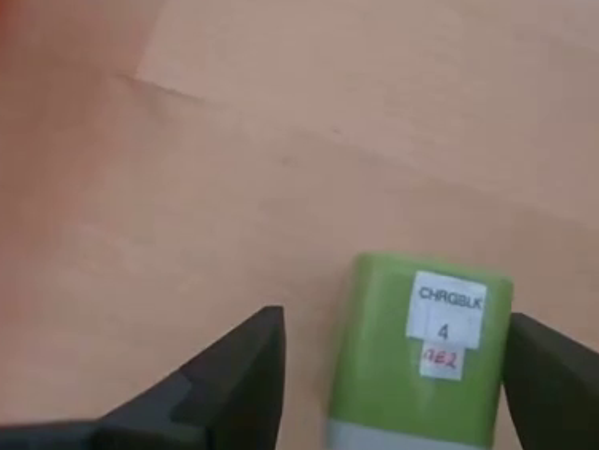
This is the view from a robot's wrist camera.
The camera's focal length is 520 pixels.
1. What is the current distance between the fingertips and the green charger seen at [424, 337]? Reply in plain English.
About 17 millimetres from the green charger.
